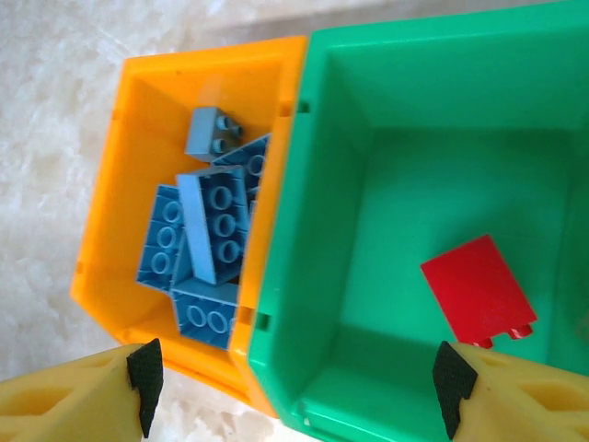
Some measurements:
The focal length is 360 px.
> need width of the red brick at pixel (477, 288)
Looks like 0.031 meters.
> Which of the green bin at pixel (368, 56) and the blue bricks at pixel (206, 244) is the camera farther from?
The farther one is the blue bricks.
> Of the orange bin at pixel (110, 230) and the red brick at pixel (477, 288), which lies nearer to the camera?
The closer one is the red brick.
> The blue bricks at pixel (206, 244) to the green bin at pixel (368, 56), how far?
The distance is about 0.122 meters.
